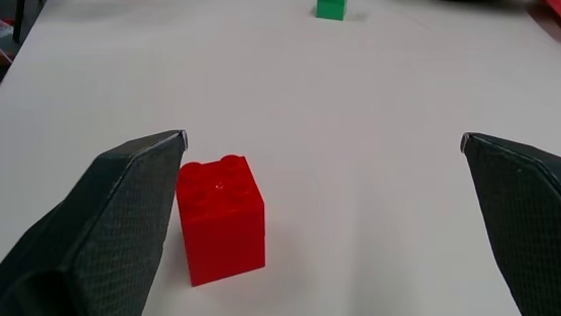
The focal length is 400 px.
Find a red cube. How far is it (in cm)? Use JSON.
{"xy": [222, 219], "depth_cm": 14.7}
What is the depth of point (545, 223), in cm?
6.8
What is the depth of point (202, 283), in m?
0.161
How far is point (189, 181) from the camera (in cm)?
15.7
